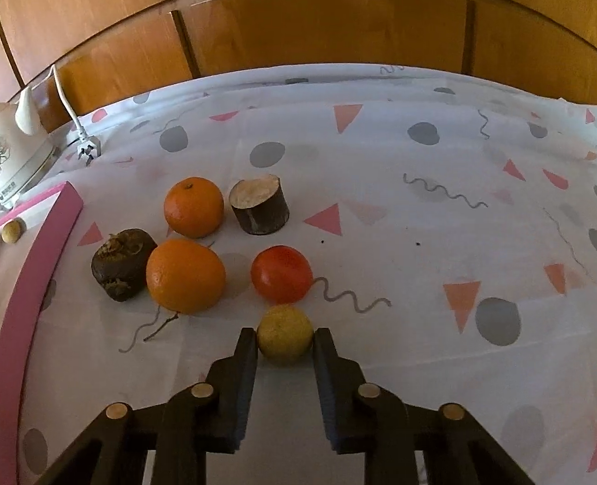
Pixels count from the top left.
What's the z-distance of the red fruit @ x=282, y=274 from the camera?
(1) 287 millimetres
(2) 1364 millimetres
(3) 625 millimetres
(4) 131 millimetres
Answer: 4
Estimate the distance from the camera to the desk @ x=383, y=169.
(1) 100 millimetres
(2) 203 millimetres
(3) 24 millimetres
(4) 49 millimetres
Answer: 2
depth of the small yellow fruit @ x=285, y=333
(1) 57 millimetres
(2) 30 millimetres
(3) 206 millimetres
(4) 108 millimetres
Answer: 4
